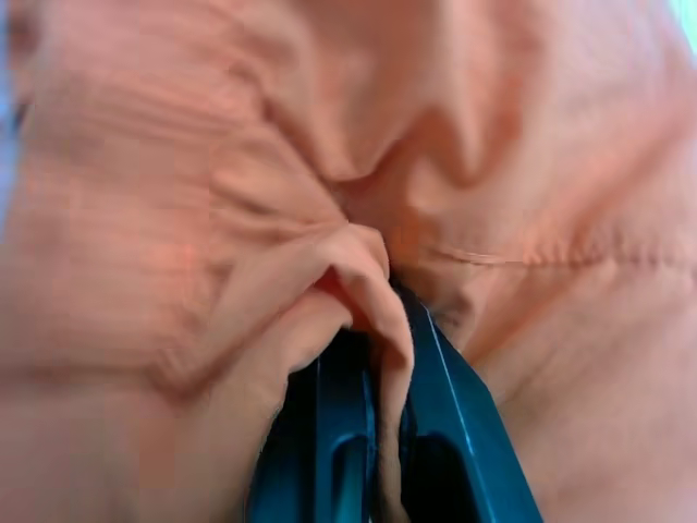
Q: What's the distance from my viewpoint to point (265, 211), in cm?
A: Estimated at 7.9cm.
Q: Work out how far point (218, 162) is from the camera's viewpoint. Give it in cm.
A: Close to 7.5cm.
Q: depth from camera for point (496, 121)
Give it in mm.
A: Maybe 76mm.
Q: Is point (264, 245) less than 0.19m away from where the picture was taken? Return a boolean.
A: True
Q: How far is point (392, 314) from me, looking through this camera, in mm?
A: Its depth is about 63mm.
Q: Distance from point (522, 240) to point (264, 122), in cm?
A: Just about 5.3cm.
